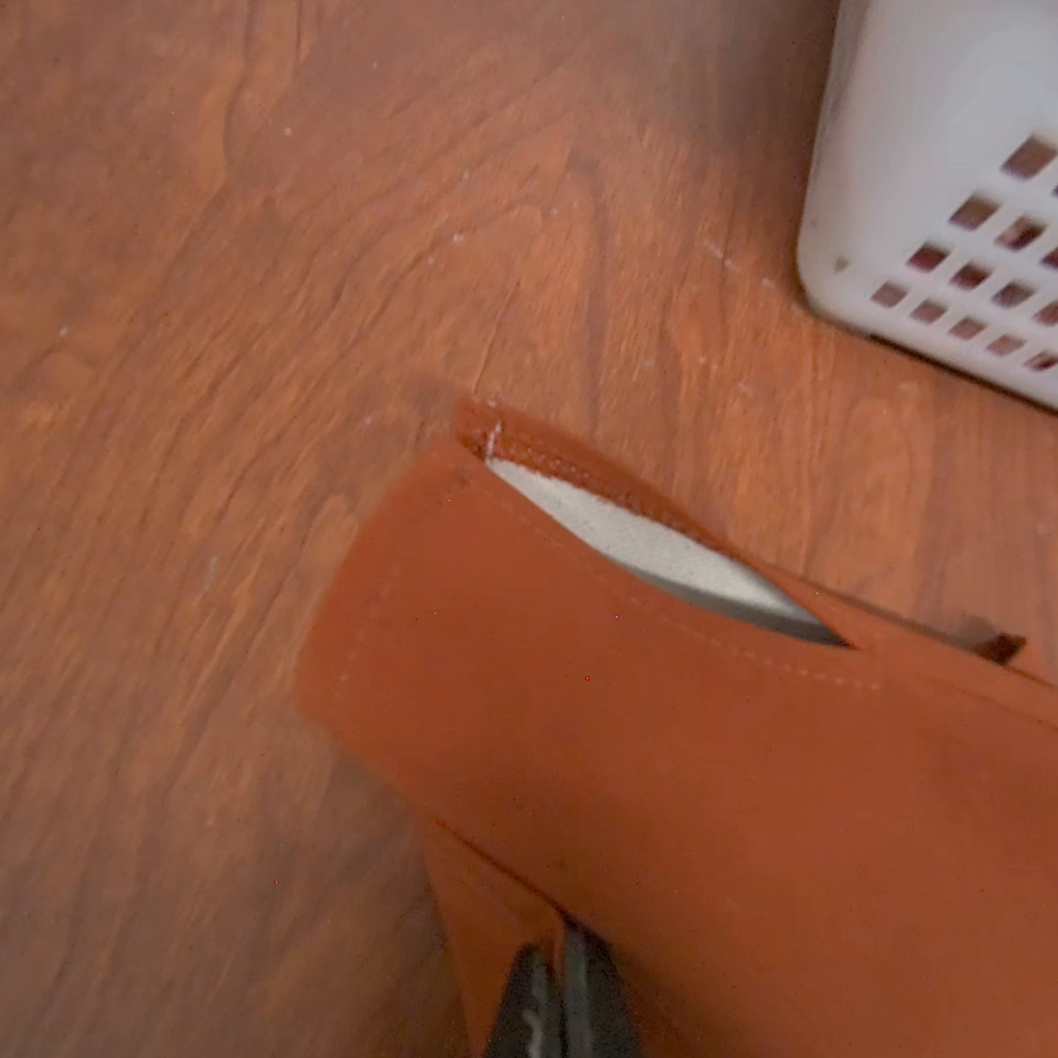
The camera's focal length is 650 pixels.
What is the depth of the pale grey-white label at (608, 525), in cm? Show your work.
True size ≈ 8.5 cm
Opposite edges: (485, 459), (833, 646)
Size in pixels = √((833 - 485)² + (646 - 459)²) = 395 px
Depth = focal length × true size / size in pixels = 650 × 8.5 / 395 = 14.0 cm
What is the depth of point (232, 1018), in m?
0.105
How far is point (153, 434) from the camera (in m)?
0.135
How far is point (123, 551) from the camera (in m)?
0.126
